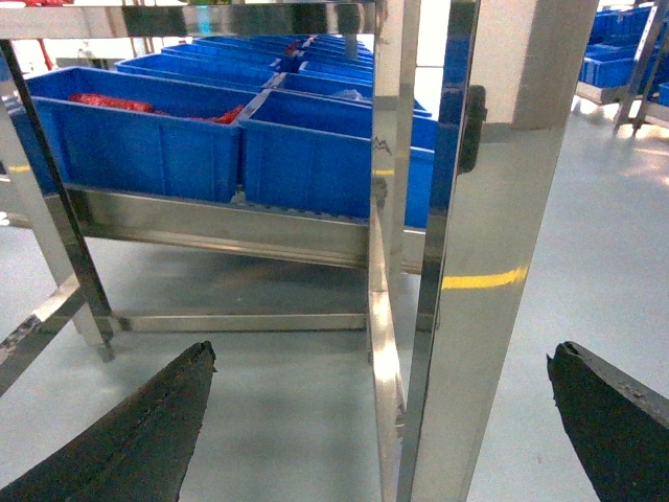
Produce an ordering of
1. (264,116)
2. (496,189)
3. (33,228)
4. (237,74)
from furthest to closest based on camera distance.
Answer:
(237,74) > (264,116) > (33,228) > (496,189)

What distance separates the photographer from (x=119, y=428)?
72mm

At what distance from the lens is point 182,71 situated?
4.632ft

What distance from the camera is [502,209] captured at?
0.168m

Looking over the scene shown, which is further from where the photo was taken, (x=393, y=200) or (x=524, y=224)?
(x=393, y=200)

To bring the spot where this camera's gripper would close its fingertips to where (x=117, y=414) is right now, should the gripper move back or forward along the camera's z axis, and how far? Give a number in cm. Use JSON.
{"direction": "back", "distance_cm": 2.6}

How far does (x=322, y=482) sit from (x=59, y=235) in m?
0.620

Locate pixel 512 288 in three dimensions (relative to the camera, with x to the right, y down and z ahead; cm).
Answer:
(7.4, 1.2, 18.0)

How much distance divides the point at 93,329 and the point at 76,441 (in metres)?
0.883

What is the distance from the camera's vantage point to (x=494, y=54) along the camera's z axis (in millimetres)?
135

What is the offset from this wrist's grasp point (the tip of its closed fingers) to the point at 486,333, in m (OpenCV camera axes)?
(0.059, 0.012, 0.093)

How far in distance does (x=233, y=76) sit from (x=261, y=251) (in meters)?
0.854

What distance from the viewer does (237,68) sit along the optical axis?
4.674ft

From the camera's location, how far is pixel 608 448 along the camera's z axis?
0.080 meters

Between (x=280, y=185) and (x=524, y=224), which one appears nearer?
(x=524, y=224)

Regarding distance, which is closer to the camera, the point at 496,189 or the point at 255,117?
the point at 496,189

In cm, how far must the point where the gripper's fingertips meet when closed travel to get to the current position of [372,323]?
59.6

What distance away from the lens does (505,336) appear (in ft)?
0.647

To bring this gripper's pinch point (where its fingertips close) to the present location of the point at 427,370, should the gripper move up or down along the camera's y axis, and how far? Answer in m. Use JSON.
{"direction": "down", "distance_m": 0.035}

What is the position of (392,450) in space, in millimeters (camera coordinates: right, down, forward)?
(62, 234, 508)

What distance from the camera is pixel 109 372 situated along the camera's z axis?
33.61 inches

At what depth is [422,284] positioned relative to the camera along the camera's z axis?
0.201 meters

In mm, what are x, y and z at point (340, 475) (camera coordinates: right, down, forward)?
(-3, 352, 675)

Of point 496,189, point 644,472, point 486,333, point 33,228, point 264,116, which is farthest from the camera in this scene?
point 264,116

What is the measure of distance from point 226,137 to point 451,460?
71.5 centimetres

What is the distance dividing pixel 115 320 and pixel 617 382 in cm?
98.5
